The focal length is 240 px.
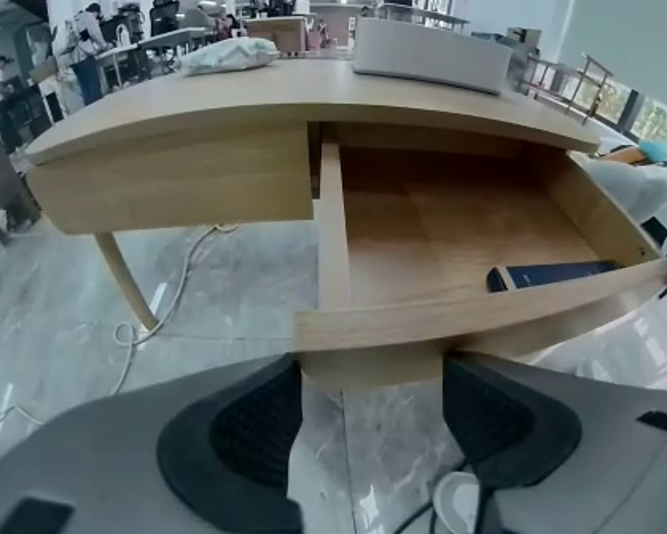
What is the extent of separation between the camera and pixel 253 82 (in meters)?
0.25

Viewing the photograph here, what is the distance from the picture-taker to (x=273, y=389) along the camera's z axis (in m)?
0.08

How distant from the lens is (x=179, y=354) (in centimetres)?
49.9

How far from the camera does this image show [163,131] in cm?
17.6

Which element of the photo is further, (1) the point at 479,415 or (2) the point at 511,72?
(2) the point at 511,72

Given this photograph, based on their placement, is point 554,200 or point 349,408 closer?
point 554,200

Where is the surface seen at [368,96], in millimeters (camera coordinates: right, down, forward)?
(29, -159, 190)

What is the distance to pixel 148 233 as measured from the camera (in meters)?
0.76

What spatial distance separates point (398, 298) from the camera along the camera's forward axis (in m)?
0.14

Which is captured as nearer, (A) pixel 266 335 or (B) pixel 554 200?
(B) pixel 554 200

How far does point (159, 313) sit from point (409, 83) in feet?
2.38

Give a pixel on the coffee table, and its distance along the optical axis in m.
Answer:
(179, 115), 0.168 m

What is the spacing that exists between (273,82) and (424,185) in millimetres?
224

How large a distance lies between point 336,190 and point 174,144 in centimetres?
18.1

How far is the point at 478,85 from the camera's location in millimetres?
281

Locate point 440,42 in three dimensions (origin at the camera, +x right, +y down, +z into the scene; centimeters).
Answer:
(14.6, -33.0, 24.1)

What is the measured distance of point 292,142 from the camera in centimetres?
20.5

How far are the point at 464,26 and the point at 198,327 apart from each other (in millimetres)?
4573
